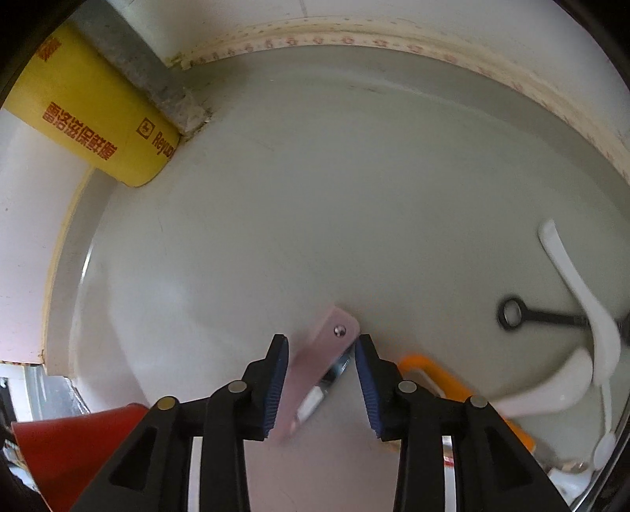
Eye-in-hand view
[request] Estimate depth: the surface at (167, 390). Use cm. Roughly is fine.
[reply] roughly 14 cm
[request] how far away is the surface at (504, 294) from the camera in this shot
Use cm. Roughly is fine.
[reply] roughly 11 cm
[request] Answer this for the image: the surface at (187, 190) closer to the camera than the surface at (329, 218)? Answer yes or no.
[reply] no
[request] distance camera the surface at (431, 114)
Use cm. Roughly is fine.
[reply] roughly 14 cm
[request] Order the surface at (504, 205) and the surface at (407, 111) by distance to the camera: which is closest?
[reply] the surface at (504, 205)
